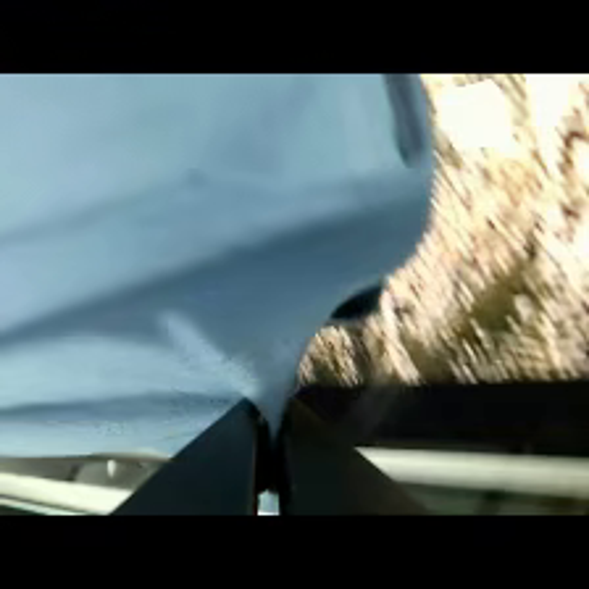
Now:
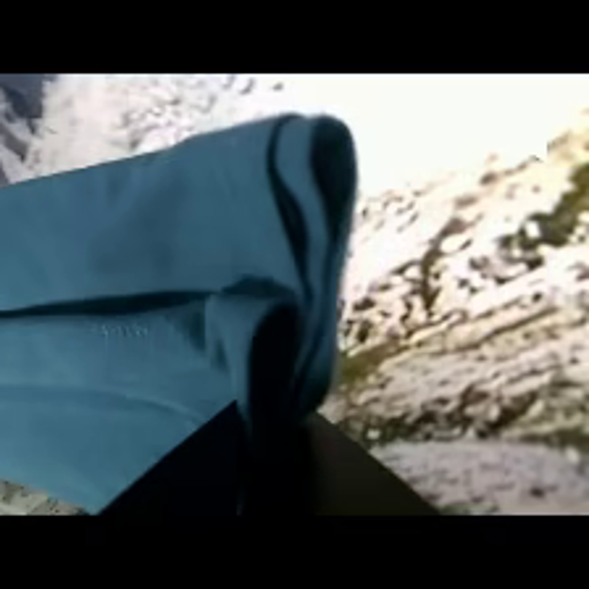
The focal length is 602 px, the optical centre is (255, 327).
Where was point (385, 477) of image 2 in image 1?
on the gripper
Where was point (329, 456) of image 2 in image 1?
on the gripper
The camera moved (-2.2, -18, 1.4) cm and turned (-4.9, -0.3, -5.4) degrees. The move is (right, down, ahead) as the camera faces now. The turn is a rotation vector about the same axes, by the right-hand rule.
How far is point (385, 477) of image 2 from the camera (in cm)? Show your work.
In image 1: it moves with the camera, so can't triangulate
Depth by eye ≈ 13.3 cm
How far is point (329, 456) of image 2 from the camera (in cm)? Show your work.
In image 1: it moves with the camera, so can't triangulate
Depth by eye ≈ 14.5 cm
